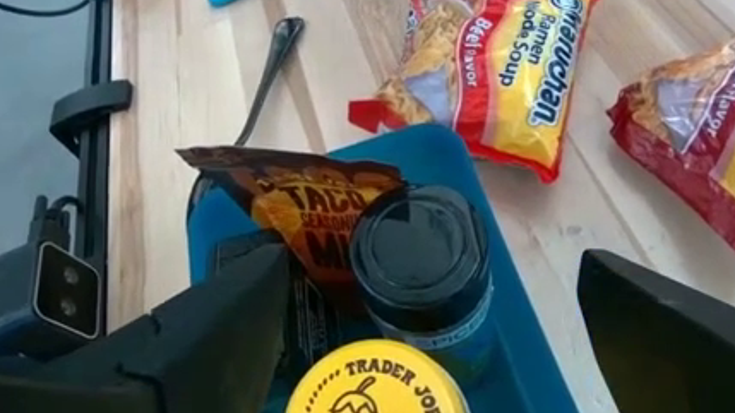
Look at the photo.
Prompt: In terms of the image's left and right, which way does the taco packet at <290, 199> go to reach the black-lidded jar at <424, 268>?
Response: right

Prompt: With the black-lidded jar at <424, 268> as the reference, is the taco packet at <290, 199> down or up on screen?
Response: up

